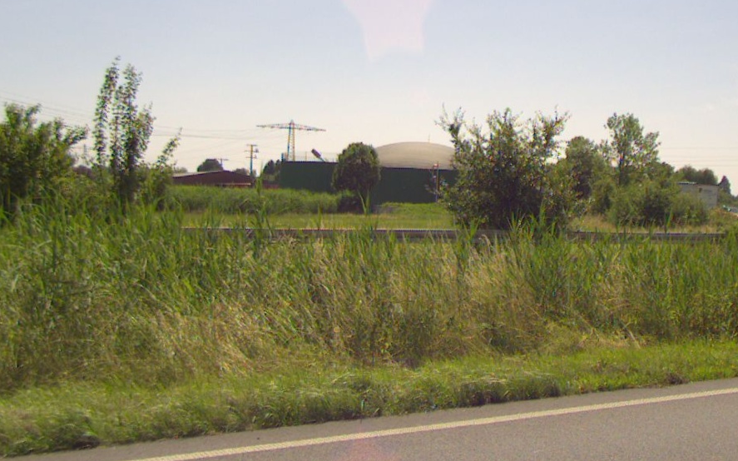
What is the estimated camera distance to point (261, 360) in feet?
27.5

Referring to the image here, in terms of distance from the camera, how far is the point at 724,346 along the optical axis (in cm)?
939

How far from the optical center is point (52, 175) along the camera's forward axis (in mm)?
14614

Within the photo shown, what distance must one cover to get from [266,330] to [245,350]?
0.63m

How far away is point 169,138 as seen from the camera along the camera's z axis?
52.9ft

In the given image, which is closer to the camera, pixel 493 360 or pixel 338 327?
pixel 493 360

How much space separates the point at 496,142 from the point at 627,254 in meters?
8.43

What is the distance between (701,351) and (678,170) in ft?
231

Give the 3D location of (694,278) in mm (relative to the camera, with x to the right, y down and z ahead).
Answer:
(4499, 632, 11094)

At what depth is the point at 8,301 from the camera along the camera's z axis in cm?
802

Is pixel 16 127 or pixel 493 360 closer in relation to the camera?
pixel 493 360

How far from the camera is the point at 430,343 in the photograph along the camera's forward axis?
9356mm

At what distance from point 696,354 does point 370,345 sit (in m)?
3.67

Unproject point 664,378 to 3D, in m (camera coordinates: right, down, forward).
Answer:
(2.94, 1.41, 8.00)

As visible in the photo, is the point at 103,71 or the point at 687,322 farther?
the point at 103,71

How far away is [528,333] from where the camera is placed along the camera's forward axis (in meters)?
9.79

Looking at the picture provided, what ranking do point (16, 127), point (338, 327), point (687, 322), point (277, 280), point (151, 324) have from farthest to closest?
point (16, 127), point (687, 322), point (277, 280), point (338, 327), point (151, 324)

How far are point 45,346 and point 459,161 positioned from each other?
45.0 ft

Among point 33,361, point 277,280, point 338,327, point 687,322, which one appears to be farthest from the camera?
point 687,322

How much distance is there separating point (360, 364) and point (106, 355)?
2.45 meters

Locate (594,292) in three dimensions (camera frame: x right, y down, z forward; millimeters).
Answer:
(3248, 851, 11608)

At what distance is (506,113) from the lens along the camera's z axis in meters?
20.2

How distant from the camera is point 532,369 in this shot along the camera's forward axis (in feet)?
24.7
